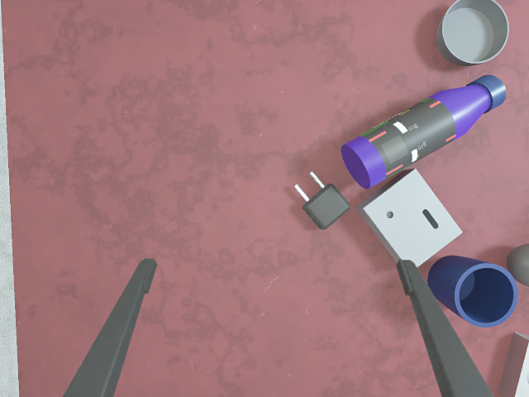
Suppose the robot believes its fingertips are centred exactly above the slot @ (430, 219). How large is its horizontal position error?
About 146 mm
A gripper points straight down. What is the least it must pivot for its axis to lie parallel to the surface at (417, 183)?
About 90°
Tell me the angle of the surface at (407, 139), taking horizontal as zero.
About 2°
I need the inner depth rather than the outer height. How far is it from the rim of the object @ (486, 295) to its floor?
About 40 mm
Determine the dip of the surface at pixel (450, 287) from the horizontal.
About 89°
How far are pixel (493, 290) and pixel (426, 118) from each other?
About 165 mm
